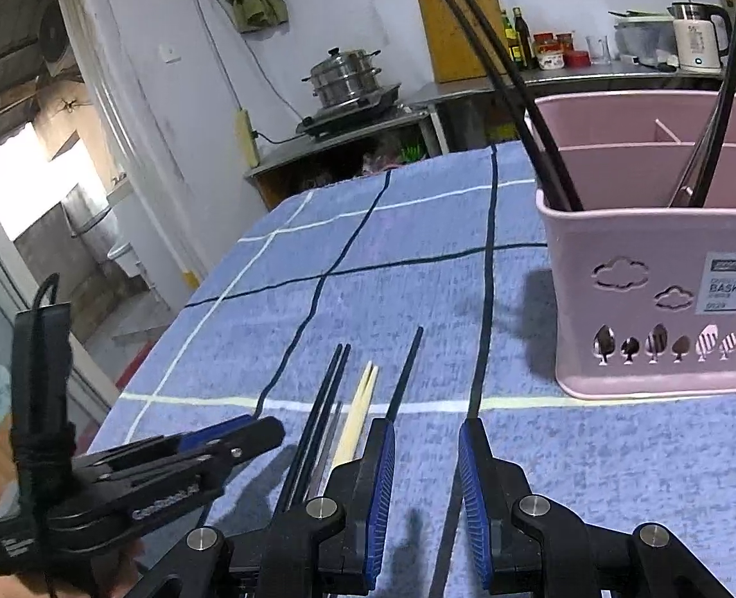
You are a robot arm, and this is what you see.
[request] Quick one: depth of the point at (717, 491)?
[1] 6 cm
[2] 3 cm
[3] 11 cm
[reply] 3
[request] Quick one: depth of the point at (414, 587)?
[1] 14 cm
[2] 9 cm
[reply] 1
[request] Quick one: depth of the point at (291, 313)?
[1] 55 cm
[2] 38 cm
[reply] 2
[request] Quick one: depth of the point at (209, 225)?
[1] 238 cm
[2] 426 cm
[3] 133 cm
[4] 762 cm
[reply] 3
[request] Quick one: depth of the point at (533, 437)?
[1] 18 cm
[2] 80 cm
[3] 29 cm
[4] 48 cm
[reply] 1
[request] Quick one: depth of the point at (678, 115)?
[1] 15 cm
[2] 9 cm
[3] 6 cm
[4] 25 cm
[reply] 1
